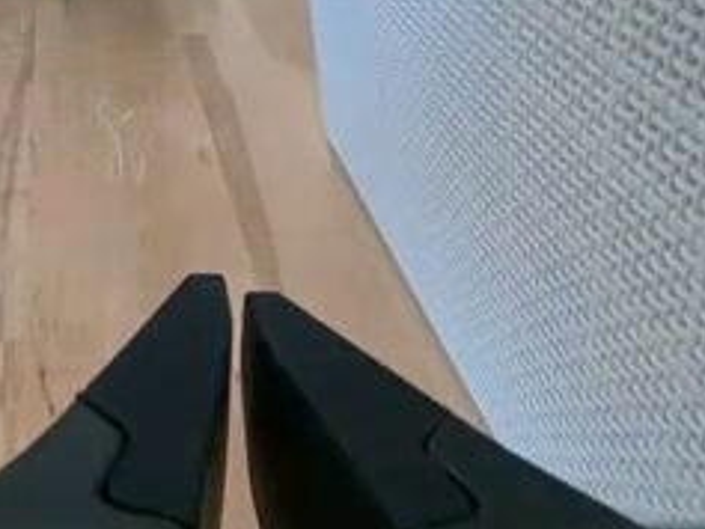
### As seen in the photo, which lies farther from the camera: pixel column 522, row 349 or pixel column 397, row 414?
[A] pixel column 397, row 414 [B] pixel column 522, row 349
[B]

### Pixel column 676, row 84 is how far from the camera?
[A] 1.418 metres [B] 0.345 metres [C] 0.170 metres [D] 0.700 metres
[C]

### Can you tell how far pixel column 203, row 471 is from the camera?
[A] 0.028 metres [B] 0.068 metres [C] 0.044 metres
[B]

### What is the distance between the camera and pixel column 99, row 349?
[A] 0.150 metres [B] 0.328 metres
[B]

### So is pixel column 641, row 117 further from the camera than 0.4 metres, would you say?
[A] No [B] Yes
[A]

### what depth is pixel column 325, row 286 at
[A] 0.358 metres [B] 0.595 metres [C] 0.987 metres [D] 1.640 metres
[A]

